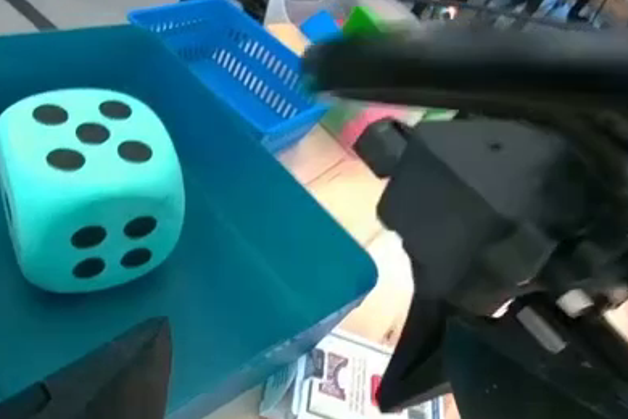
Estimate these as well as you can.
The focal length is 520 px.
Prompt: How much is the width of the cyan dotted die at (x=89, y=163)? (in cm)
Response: 8.2 cm

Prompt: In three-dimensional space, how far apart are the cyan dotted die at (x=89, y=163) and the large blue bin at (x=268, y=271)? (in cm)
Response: 15.7 cm

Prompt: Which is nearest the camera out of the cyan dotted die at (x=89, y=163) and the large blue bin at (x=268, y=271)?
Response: the cyan dotted die

